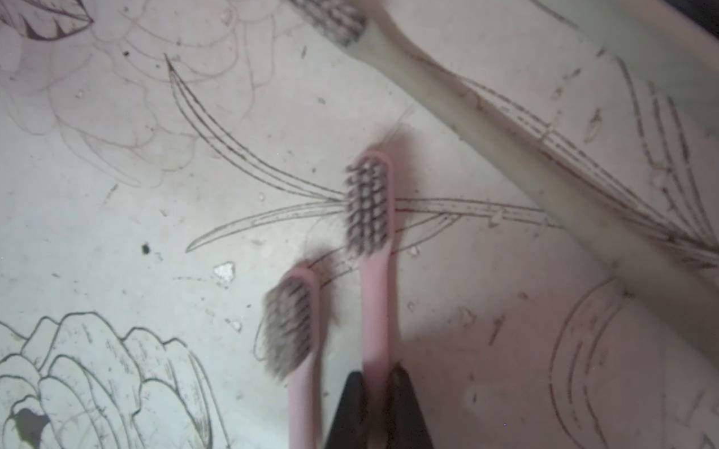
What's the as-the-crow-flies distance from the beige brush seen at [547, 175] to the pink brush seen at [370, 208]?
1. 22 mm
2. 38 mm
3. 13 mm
2. 38 mm
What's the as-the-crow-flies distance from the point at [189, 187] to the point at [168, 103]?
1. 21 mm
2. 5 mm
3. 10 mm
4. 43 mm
1. 21 mm
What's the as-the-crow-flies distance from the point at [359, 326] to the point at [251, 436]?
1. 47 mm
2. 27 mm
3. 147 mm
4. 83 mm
1. 47 mm
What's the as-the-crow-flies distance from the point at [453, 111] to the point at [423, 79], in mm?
9 mm
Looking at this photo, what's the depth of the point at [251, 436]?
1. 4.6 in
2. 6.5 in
1. 4.6 in
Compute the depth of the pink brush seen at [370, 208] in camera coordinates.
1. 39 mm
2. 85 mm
2. 85 mm
